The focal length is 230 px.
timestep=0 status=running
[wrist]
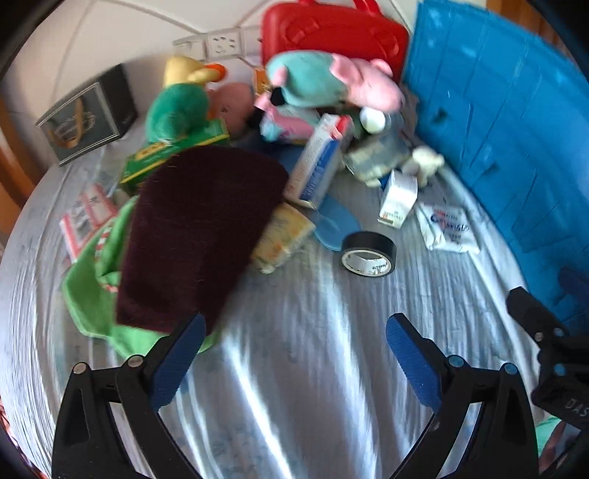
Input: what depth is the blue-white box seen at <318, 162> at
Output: About 24.9 centimetres.
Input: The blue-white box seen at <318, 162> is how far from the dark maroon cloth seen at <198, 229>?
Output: About 15.6 centimetres.
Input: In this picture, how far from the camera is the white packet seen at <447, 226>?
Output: About 23.0 centimetres.
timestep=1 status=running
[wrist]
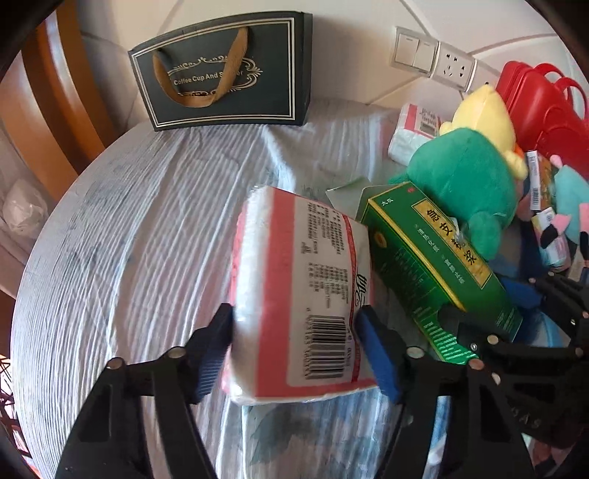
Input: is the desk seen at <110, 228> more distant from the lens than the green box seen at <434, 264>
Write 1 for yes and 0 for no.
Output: 1
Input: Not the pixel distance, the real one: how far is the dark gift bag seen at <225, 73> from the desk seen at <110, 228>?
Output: About 24.2 centimetres.
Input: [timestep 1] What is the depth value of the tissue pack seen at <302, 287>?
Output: About 10.6 centimetres.
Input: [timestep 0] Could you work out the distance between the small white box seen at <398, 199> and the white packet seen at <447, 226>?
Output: About 8.2 centimetres.
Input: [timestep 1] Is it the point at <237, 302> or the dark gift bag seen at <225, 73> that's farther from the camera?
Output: The dark gift bag seen at <225, 73>.
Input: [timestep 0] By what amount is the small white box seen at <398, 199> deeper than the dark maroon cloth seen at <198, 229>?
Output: About 5.1 centimetres.
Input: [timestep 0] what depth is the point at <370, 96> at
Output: About 23.2 centimetres.
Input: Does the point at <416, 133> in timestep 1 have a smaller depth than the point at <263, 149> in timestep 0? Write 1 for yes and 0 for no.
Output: 1
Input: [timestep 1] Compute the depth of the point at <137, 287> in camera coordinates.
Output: About 17.1 centimetres.
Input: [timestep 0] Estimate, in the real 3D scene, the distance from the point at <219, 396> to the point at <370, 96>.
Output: About 37.2 centimetres.
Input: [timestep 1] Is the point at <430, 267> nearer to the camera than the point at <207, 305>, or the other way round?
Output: The point at <430, 267>.
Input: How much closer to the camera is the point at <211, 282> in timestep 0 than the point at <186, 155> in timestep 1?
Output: 9.5 centimetres.
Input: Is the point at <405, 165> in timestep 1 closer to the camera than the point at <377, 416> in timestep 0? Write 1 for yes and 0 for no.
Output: 0
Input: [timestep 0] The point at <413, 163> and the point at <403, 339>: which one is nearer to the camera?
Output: The point at <403, 339>.
